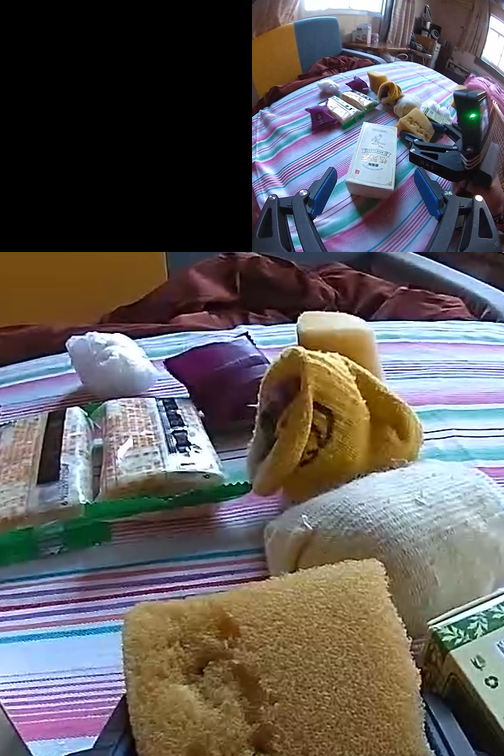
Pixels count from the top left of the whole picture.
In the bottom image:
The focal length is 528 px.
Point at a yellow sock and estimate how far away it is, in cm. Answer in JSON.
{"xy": [334, 430], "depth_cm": 17.0}
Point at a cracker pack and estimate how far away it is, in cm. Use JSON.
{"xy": [156, 445], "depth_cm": 20.8}
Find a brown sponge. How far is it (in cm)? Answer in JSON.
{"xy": [274, 728], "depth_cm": 9.6}
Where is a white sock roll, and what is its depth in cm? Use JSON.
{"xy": [413, 531], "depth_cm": 13.4}
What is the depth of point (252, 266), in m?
0.537
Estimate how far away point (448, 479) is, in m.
0.151
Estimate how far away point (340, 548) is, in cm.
13.6
